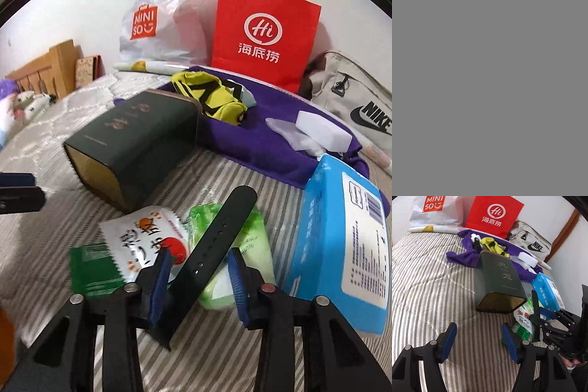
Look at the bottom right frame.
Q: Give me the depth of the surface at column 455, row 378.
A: 8.7 cm
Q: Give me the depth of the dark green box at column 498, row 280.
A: 14.3 cm
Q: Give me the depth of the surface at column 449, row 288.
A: 17.1 cm
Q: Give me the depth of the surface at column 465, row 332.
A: 13.8 cm
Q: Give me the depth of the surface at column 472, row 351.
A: 12.5 cm
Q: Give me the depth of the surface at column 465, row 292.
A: 18.2 cm
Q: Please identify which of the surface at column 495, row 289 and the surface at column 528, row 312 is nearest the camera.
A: the surface at column 495, row 289
